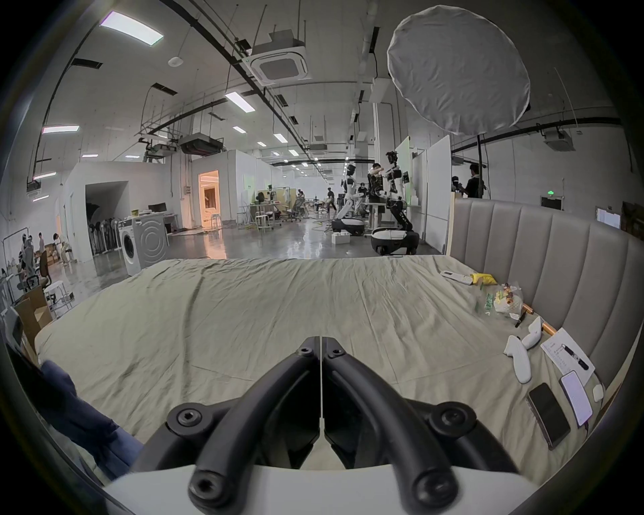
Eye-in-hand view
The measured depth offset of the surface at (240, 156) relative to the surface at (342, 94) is 1.36 m.
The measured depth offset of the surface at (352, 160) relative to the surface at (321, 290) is 6.02 m.
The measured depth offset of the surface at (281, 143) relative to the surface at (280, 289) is 6.21 m.
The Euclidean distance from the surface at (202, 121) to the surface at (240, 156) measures 2.20 m.
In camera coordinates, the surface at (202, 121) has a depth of 4.95 m.
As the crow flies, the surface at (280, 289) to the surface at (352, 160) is 7.28 m.
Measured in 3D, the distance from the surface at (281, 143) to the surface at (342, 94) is 3.20 m.
